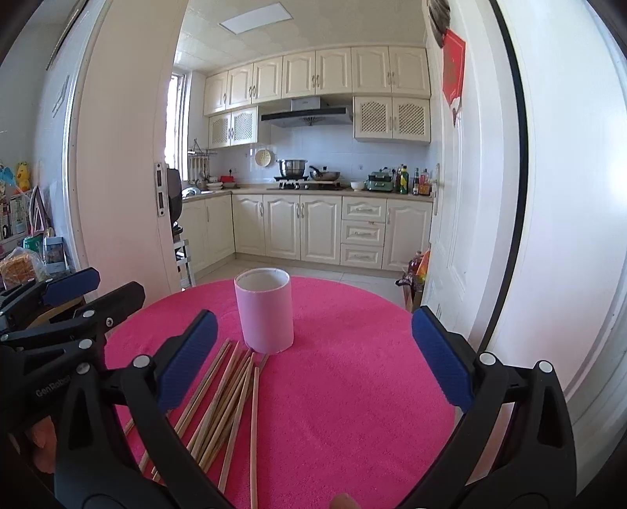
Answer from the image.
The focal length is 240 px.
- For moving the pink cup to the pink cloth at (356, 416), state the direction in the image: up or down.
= down
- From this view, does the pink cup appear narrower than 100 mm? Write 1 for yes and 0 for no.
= 1
